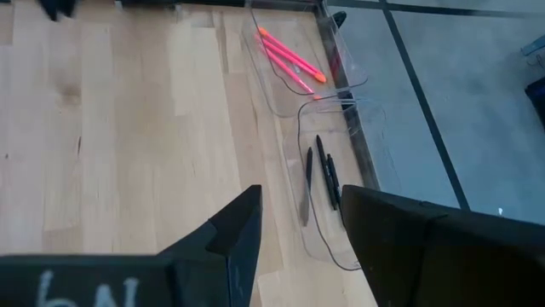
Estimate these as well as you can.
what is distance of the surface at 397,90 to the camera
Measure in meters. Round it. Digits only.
2.1

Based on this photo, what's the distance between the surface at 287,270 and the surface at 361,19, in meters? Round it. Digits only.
2.3

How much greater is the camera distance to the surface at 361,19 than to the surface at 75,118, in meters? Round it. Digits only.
1.8

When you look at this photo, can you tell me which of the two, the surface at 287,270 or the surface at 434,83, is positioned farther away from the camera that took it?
surface at 434,83

